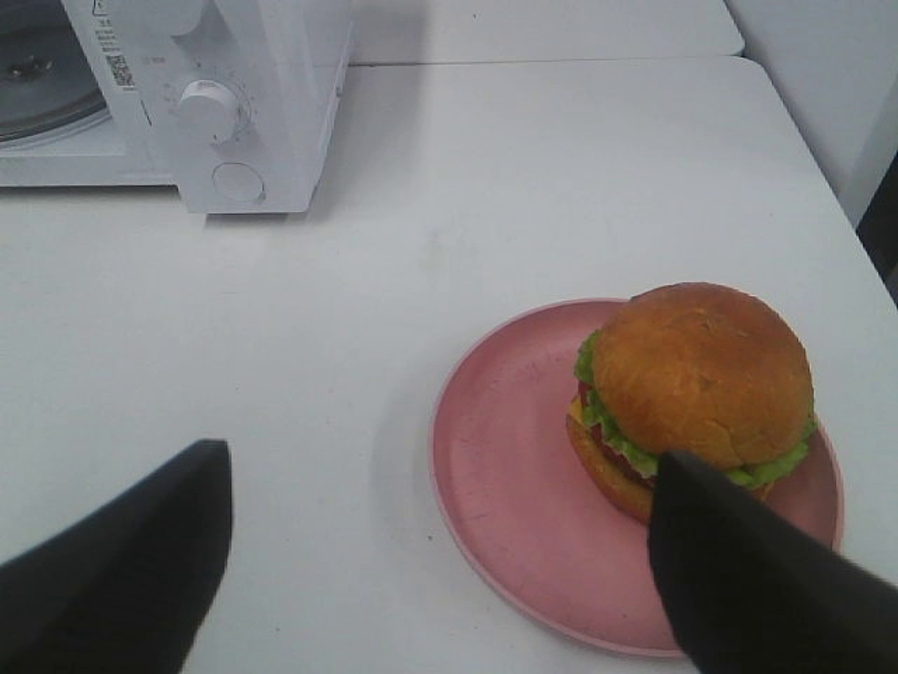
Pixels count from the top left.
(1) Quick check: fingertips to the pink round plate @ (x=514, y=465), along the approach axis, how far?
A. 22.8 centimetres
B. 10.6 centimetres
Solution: A.
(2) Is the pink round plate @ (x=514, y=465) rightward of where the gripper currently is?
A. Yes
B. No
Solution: A.
